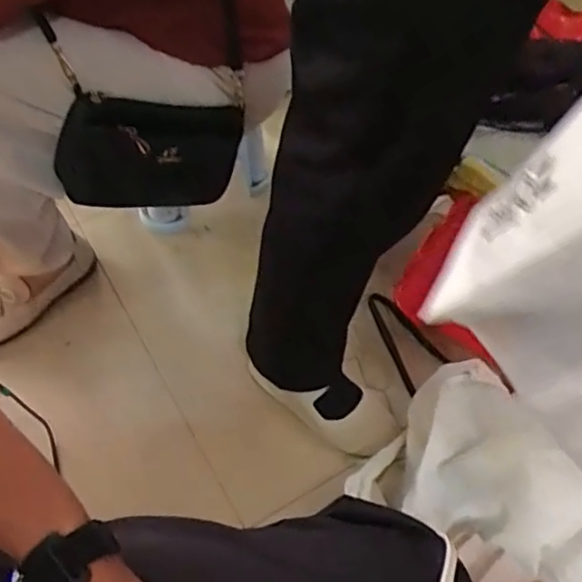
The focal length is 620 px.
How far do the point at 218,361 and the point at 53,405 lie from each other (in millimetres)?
259

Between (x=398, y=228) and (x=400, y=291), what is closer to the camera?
(x=398, y=228)

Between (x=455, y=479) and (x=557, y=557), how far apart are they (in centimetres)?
13.6

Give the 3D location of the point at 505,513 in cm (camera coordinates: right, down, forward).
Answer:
(25.0, 25.9, 72.4)

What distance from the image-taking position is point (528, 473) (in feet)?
2.42

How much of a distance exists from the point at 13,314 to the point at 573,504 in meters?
0.78

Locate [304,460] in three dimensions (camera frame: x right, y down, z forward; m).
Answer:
(0.019, 0.244, 0.894)

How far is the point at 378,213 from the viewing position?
556 millimetres

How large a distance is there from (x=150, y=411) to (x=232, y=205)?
1.239 ft

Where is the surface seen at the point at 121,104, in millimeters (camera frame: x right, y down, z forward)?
(-196, -215, 724)

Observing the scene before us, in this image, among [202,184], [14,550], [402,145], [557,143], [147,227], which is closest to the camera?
[557,143]

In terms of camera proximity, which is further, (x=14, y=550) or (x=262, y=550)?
(x=262, y=550)

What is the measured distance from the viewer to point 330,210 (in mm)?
559

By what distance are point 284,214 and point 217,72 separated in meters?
0.31

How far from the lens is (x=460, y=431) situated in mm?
793

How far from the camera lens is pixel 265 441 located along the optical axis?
0.92 metres

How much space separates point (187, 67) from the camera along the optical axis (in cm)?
80.0

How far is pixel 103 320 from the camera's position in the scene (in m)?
1.02

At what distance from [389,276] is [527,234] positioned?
2.548ft

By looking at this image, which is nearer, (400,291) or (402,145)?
(402,145)

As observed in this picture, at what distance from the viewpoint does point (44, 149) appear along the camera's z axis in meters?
0.75

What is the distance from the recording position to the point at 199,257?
1.11 meters

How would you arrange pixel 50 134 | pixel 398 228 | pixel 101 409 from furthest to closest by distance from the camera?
pixel 101 409 → pixel 50 134 → pixel 398 228
